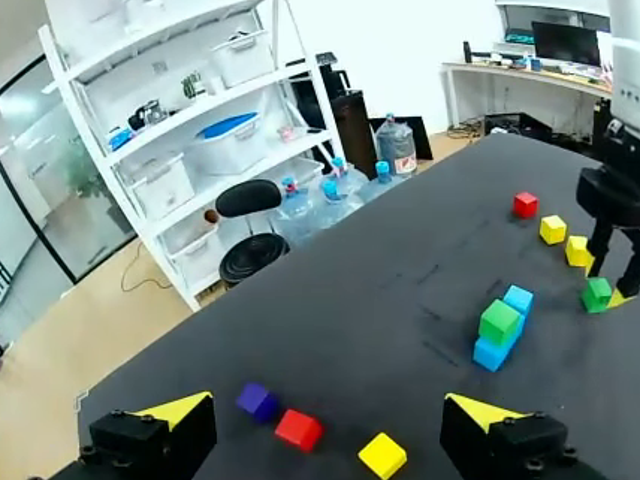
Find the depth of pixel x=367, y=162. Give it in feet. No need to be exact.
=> Depth: 7 feet.
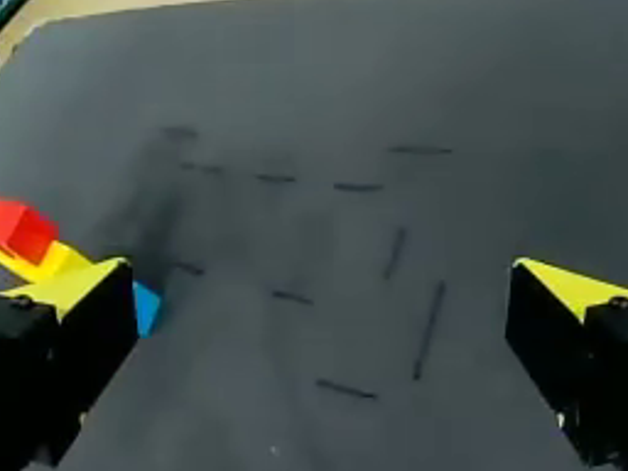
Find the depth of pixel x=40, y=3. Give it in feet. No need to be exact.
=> Depth: 10 feet.
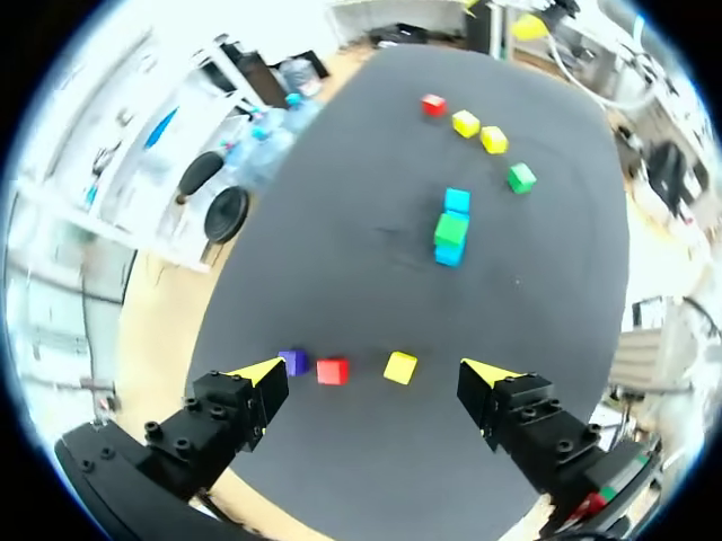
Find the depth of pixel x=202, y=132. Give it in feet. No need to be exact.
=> Depth: 3 feet.
